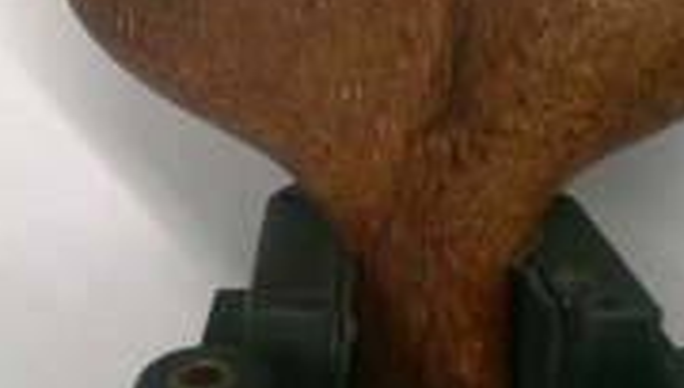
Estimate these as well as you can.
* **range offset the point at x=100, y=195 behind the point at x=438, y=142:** 42 mm
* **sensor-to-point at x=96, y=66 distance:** 114 mm
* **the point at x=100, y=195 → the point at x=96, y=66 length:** 18 mm
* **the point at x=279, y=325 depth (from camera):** 68 mm
